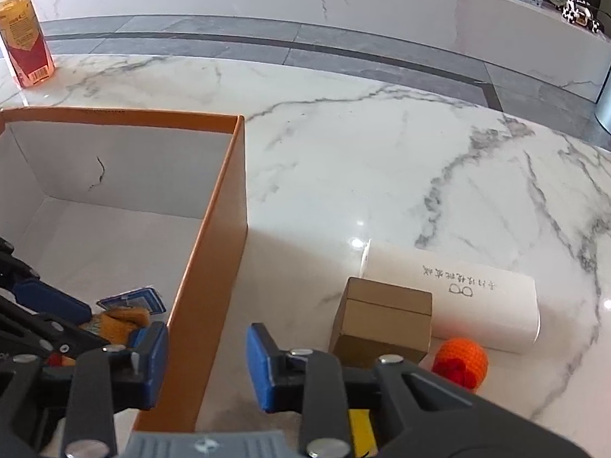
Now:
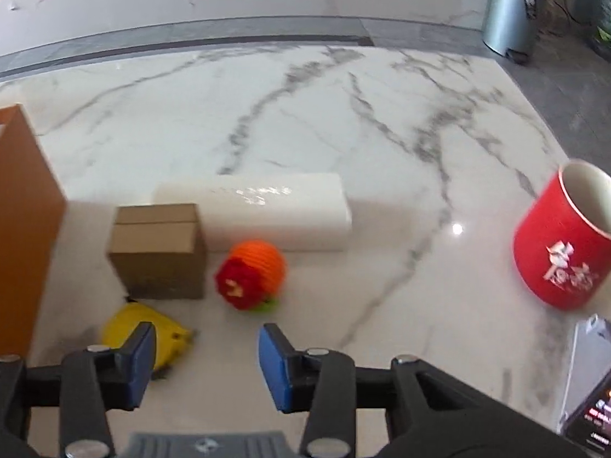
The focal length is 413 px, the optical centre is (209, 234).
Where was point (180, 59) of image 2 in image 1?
[360, 87]
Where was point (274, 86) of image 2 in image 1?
[460, 149]
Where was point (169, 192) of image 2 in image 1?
[383, 260]
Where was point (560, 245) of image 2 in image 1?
out of view
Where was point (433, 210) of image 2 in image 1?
[588, 325]
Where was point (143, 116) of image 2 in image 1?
[330, 146]
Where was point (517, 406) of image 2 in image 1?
out of view
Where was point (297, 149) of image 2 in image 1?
[486, 231]
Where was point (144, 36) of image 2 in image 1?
[270, 30]
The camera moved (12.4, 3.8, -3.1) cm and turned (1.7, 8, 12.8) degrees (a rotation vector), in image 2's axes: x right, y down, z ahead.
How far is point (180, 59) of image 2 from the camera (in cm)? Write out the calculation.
Match in image 1: (360, 87)
Lens distortion: too large to triangulate
Estimated depth ≈ 54.5 cm
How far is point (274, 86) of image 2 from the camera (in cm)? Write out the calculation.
Match in image 1: (460, 149)
Lens distortion: too large to triangulate
Estimated depth ≈ 47.2 cm
